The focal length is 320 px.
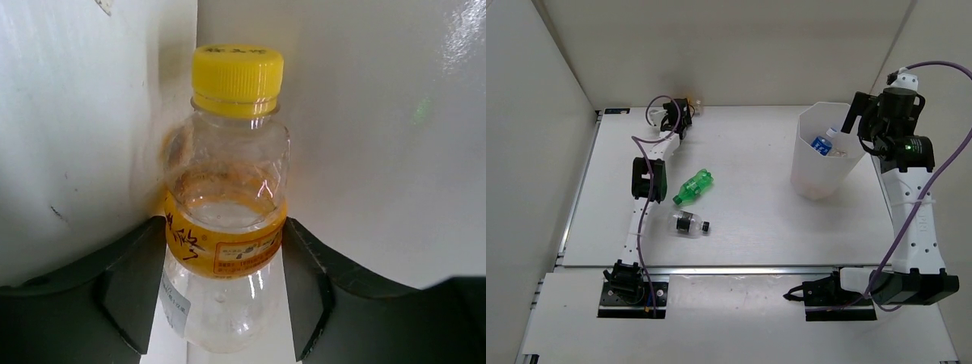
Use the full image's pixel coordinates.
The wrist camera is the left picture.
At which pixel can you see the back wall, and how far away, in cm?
(371, 113), 14.0 cm

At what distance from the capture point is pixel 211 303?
0.450ft

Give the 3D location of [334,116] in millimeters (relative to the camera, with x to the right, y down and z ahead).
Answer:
(41, -30, 145)

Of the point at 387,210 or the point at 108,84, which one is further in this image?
the point at 387,210

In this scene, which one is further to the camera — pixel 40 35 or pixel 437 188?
pixel 437 188

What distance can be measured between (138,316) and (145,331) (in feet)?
0.040

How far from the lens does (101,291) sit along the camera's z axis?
7.8 cm

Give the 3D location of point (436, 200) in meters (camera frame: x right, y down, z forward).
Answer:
(0.092, 0.009, 0.152)

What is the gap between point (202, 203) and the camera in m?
0.117

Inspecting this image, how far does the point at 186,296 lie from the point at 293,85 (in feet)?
0.346

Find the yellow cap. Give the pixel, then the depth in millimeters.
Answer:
[237,79], 102 millimeters

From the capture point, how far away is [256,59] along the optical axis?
10.4cm

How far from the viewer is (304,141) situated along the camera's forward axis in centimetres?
15.6

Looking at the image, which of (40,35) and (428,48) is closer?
(40,35)

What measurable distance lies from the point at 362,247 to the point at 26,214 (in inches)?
6.37

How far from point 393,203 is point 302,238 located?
72 mm

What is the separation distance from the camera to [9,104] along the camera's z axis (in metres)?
0.063

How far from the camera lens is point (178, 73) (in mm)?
122

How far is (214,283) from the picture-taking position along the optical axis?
5.22 inches
